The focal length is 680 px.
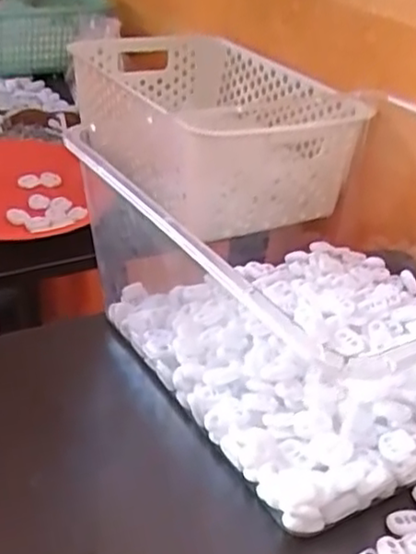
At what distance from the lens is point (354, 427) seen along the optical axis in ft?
1.329

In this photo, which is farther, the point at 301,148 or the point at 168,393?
the point at 301,148

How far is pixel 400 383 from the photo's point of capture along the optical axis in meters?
0.427

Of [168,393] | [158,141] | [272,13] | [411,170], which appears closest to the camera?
[168,393]

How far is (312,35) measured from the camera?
3.513 feet

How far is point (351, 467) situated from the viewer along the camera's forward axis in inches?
14.68

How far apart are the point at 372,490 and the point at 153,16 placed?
841mm

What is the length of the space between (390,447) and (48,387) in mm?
236

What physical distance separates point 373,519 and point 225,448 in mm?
94

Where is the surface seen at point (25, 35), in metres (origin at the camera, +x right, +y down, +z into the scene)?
(-0.251, -0.328, 0.970)

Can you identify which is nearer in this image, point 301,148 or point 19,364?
point 19,364

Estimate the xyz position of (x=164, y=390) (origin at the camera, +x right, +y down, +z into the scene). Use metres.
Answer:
(-0.030, 0.079, 0.463)

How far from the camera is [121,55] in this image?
82.8 cm

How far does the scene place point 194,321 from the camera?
499 mm

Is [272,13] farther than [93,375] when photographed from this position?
Yes

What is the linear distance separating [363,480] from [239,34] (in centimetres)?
85.2

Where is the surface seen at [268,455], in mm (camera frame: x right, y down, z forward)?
(34, 101, 377)

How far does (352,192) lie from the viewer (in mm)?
715

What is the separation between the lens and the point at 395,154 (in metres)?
0.685

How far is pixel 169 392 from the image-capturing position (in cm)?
45.6

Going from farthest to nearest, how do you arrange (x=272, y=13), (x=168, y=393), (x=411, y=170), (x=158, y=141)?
(x=272, y=13) → (x=411, y=170) → (x=158, y=141) → (x=168, y=393)

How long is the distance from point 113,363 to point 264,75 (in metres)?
0.457

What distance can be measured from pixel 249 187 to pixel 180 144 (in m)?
0.074
